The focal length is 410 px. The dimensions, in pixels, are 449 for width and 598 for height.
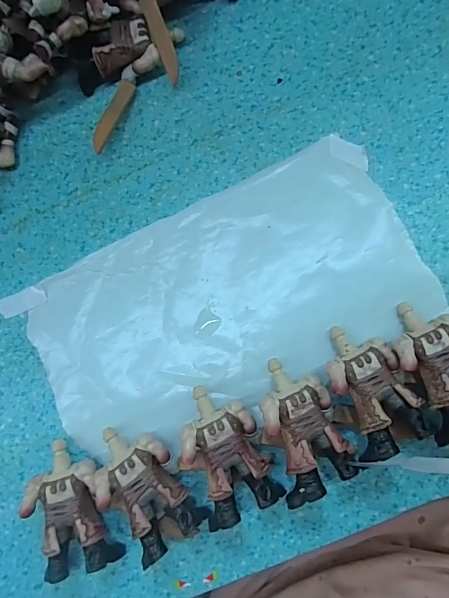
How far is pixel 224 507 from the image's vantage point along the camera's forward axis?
7.16 inches

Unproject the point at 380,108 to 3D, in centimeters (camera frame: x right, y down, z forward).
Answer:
(8.2, -10.0, 20.9)

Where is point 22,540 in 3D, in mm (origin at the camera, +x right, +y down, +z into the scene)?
(-103, 124, 212)

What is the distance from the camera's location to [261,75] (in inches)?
8.61

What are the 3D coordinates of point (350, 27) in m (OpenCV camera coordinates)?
(0.068, -0.146, 0.214)

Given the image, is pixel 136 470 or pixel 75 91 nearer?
pixel 136 470

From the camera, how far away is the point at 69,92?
0.761 feet

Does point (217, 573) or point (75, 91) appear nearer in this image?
point (217, 573)

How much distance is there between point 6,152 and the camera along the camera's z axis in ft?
0.74

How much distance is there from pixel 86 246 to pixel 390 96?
0.18m

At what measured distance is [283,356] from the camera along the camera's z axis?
204 millimetres

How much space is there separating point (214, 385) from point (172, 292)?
5.4cm

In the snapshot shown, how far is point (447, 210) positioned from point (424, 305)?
5.0cm

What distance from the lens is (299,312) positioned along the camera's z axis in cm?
20.3

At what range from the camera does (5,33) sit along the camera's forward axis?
19.7 cm

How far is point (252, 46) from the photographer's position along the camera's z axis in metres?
0.22

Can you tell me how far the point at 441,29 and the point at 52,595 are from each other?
35.1 cm

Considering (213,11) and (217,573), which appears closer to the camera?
(217,573)

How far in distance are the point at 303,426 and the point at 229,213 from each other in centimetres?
11.2

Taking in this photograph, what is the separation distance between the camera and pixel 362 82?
21.1 cm

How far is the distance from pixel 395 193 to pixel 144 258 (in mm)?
135
